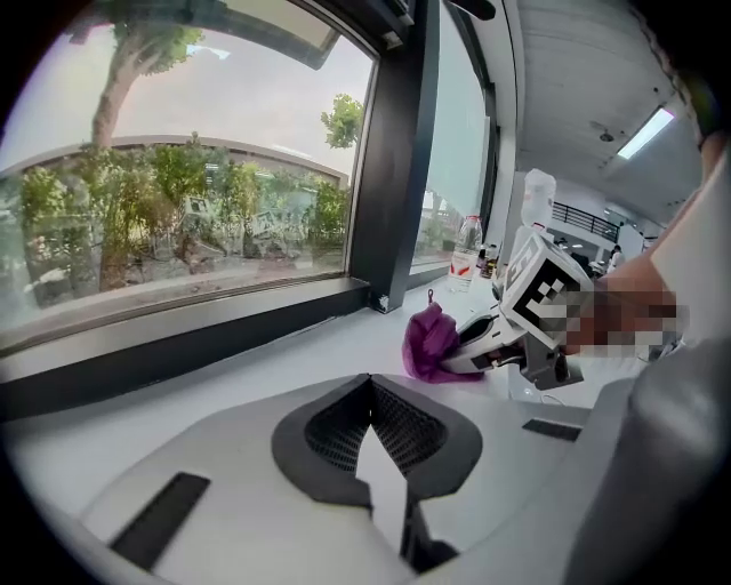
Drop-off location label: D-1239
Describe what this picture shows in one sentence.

A gripper's black jaws are over a white surface beside a window, while another hand-held gripper with a black and white marker touches a purple cloth.

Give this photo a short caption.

Gripper handling purple cloth by a window

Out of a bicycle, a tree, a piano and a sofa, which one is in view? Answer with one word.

Tree

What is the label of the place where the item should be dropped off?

The drop-off location label is D-1239.

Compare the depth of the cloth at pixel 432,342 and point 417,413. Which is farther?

cloth at pixel 432,342

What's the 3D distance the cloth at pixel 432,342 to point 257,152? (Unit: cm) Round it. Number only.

36

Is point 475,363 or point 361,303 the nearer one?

point 475,363

